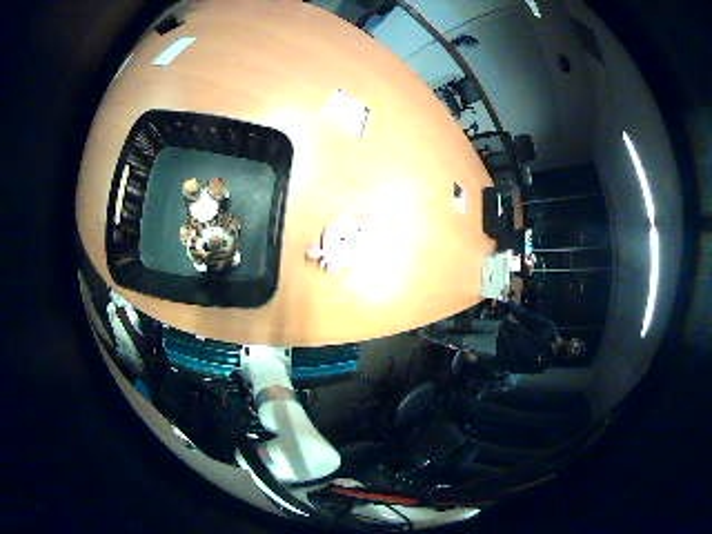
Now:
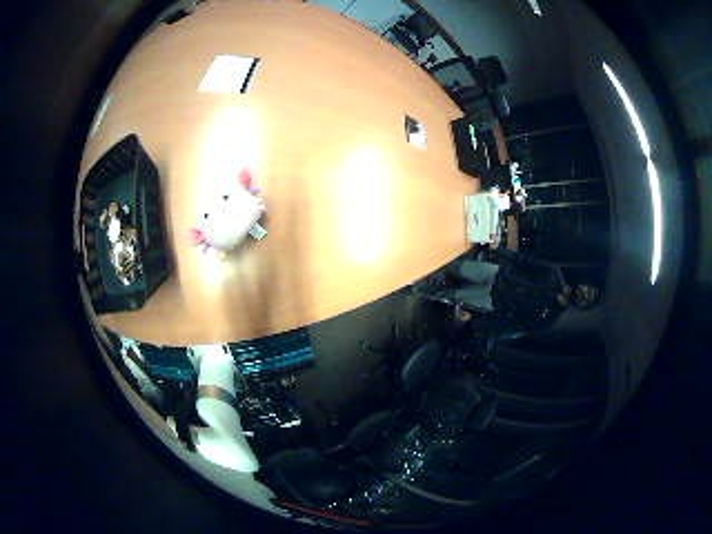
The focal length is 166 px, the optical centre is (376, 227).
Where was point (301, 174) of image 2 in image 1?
[389, 221]
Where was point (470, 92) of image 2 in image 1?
[497, 158]
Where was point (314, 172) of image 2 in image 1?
[397, 221]
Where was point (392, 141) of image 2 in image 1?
[442, 202]
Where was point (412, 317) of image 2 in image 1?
[409, 359]
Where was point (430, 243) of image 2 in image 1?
[454, 291]
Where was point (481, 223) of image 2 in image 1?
[494, 281]
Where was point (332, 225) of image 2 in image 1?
[400, 264]
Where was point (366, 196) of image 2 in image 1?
[423, 246]
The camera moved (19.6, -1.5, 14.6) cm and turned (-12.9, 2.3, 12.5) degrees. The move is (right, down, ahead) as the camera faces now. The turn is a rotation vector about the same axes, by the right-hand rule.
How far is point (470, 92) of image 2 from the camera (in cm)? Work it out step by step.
Same point in image 1: (497, 158)
Lens distortion: too large to triangulate
Depth by eye ~ 204.6 cm
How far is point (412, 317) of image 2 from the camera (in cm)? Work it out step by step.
Same point in image 1: (409, 359)
Lens distortion: too large to triangulate
Depth by eye ~ 183.5 cm
